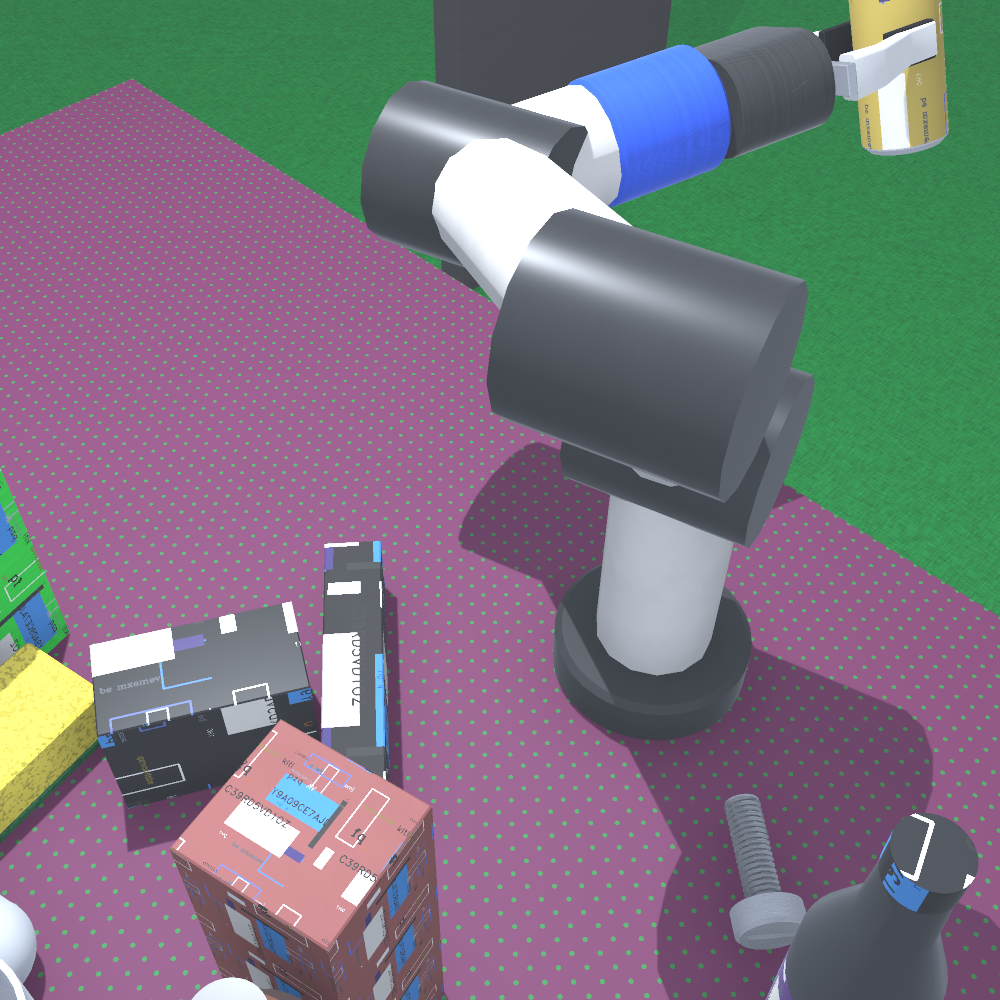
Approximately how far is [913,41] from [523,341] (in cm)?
40.8

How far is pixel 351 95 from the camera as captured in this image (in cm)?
293.6

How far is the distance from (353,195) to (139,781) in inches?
84.58

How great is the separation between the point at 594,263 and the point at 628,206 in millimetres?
2263

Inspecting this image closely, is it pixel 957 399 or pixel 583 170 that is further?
pixel 957 399

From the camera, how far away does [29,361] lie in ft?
3.080

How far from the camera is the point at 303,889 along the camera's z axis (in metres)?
0.456

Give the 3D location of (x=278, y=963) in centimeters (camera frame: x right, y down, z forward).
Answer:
(-8.8, 18.5, 49.0)

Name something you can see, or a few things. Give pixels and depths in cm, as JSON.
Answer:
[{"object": "bolt", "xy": [760, 881], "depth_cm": 63.4}]

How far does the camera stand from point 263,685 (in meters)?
0.652

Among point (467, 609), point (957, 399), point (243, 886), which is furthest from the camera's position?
point (957, 399)

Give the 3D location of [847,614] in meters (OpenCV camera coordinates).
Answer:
(0.222, 0.073, 0.784)

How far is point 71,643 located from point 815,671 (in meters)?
0.461

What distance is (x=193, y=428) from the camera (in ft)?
2.925

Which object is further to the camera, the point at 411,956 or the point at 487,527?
the point at 487,527

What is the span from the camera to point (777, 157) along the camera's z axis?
2772 mm

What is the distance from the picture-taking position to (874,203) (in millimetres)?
2654

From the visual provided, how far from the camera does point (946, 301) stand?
7.969 ft
